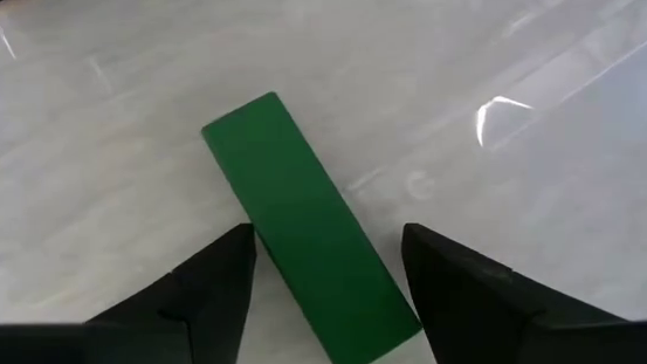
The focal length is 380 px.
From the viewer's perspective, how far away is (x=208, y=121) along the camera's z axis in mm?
106

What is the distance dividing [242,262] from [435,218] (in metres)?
0.053

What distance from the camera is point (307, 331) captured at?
0.097 m

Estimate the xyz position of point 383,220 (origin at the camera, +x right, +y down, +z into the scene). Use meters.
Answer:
(0.016, 0.010, 0.104)

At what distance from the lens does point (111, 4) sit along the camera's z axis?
4.37 inches

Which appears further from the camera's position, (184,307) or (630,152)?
(630,152)

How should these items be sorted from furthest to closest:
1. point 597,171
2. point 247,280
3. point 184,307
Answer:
point 597,171 → point 247,280 → point 184,307

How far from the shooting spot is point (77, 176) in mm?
99

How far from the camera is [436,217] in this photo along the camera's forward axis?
0.106 meters

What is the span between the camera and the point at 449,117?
0.113 metres

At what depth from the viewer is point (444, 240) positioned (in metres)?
0.097

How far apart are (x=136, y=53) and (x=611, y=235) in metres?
0.140

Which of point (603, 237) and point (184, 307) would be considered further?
point (603, 237)

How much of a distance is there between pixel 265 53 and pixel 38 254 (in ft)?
0.271

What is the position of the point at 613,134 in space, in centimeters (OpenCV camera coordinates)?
(8.5, -1.4, 11.6)

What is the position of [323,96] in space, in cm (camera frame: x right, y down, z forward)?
(0.0, -2.5, 11.0)

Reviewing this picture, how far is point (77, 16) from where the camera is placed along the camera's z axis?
0.358ft

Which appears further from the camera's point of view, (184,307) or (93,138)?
(93,138)

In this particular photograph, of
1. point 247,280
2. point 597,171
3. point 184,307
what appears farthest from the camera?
point 597,171

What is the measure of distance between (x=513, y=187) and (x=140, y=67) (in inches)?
4.35

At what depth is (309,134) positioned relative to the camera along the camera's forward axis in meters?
0.108

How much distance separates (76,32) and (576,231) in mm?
151

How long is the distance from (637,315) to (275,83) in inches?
4.41
